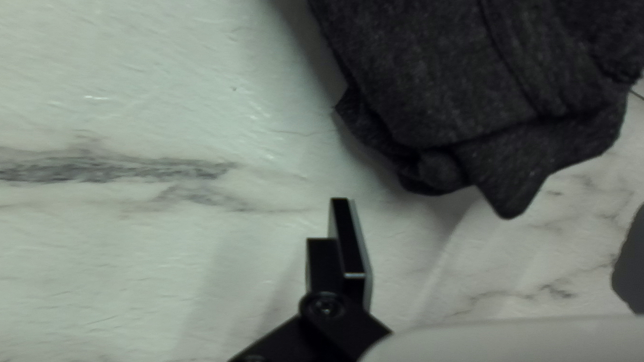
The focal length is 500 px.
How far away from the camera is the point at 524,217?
0.315m

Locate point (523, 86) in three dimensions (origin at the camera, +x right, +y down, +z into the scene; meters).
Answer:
(0.076, -0.036, 0.197)

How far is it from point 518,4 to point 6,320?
0.859 feet

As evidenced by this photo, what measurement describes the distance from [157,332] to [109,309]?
0.093ft

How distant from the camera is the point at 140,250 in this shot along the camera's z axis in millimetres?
236

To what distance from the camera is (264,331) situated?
0.903 ft

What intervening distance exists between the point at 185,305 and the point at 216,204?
0.191 feet

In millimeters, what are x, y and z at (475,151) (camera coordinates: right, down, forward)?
(61, -11, 205)

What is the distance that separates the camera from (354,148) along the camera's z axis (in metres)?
0.260

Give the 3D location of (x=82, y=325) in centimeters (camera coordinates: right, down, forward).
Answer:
(-12.0, 7.3, 23.7)

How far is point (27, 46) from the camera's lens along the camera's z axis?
0.644 ft

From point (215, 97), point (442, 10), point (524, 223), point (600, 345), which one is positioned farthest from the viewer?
point (524, 223)

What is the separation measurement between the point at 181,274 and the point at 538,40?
0.190 meters

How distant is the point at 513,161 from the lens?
0.690 ft

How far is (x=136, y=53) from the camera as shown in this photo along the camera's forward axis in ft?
0.692

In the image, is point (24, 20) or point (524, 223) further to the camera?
point (524, 223)

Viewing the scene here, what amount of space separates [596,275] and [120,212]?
316 mm

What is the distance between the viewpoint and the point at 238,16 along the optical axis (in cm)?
22.1

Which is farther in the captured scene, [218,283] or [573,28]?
[218,283]

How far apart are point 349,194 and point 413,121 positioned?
0.254 feet

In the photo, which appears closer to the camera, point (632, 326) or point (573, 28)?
point (632, 326)

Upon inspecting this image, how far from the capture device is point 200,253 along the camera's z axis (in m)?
0.248

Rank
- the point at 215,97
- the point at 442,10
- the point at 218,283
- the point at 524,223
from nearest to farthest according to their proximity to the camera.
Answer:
the point at 442,10 < the point at 215,97 < the point at 218,283 < the point at 524,223
